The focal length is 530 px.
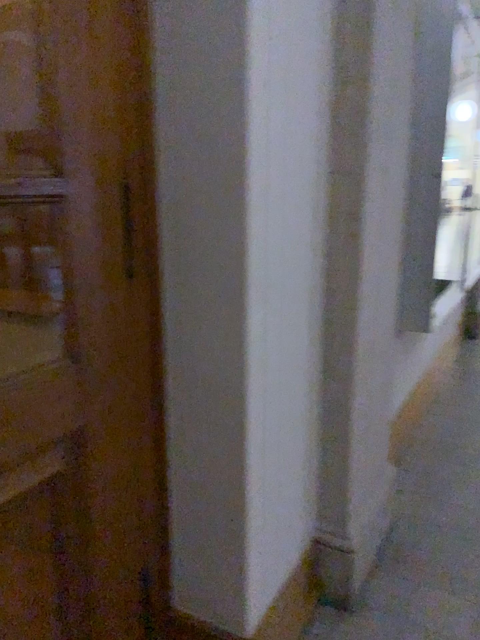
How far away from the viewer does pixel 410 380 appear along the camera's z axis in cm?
377

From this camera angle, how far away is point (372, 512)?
2.29m

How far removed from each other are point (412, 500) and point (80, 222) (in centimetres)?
204

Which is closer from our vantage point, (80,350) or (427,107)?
(80,350)

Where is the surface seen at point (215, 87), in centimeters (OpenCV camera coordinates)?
(-5, -49, 115)

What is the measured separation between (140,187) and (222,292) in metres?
0.30

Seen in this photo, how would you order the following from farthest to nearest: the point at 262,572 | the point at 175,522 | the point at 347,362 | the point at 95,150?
the point at 347,362, the point at 262,572, the point at 175,522, the point at 95,150

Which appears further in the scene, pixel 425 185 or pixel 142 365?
pixel 425 185

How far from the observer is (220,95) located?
1.16 m

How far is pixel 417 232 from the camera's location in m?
2.60

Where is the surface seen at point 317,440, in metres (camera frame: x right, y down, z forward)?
(0.27, 0.43, 1.80)

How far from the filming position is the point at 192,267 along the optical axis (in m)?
1.27

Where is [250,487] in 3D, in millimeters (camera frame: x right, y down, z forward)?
(30, 479, 1459)

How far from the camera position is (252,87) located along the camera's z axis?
1203mm

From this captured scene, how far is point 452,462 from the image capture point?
9.23 ft

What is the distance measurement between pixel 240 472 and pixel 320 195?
0.82 metres

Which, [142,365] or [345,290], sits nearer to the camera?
[142,365]

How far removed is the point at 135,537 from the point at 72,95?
43.8 inches

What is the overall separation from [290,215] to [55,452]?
792mm

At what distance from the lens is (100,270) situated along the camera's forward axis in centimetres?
116

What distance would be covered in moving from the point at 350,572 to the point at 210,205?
4.76 ft

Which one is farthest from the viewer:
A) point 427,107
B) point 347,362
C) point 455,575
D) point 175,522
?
point 427,107

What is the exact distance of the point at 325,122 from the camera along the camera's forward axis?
1.51m
